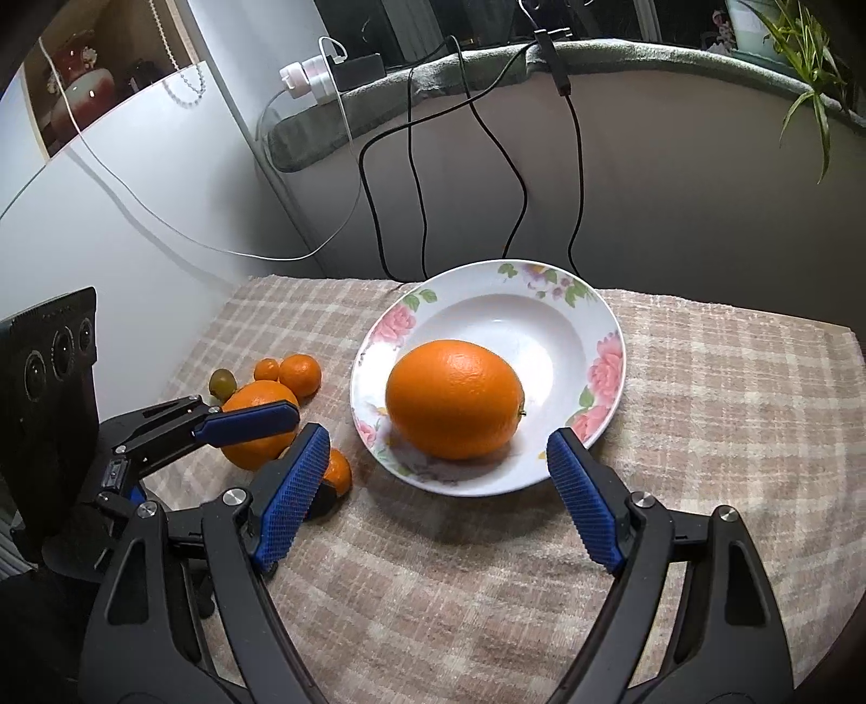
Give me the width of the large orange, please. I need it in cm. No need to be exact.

7 cm

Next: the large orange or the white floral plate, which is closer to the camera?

the large orange

